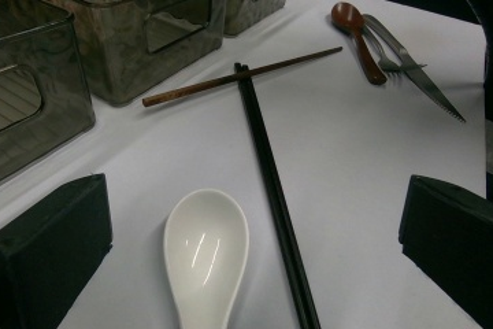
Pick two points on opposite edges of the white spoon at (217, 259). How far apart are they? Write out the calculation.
Real size ≈ 4.0 cm
Opposite edges: (165, 259), (247, 259)
Size in pixels = 247 − 165 = 82 px
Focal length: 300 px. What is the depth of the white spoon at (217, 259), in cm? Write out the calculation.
Distance = focal length × real size / size in pixels = 300 × 4.0 / 82 = 14.6 cm
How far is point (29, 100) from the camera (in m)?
0.221
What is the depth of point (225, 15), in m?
0.318
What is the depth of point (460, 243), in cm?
6.1
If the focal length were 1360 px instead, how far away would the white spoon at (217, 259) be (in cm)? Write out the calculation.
Distance = focal length × real size / size in pixels = 1360 × 4.0 / 82 = 66.3 cm
